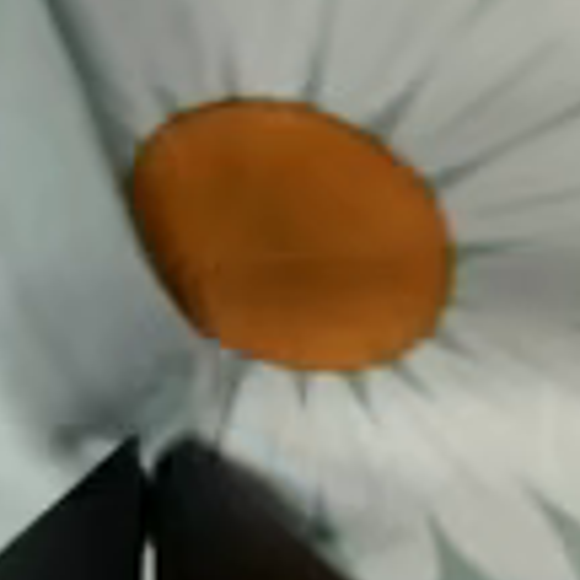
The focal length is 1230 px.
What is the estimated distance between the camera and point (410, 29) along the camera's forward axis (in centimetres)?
12.2

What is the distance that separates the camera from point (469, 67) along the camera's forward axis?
12.3cm

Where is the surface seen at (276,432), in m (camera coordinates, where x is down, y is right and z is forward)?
(0.019, -0.002, 0.165)

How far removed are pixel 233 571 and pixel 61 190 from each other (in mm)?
49

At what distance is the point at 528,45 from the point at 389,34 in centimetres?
1.3

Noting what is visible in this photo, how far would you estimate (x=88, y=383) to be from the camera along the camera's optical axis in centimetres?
16.7

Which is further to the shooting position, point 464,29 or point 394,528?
point 394,528

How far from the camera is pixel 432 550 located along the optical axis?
6.71 inches

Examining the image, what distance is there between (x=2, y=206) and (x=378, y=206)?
4.7 centimetres

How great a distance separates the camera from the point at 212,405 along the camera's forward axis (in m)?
0.165

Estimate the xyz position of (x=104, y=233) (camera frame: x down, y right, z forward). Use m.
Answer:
(-0.007, -0.022, 0.147)

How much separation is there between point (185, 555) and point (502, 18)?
0.078 m

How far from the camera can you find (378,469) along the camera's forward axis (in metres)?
0.163

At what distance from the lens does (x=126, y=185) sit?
0.474 ft

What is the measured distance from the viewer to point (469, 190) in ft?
0.433

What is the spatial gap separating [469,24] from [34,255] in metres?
0.063

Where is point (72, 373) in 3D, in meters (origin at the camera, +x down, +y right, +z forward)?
(0.011, -0.029, 0.166)

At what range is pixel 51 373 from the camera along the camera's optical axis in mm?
167

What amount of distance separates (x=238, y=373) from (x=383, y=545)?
3.3cm

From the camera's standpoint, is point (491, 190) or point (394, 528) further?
point (394, 528)
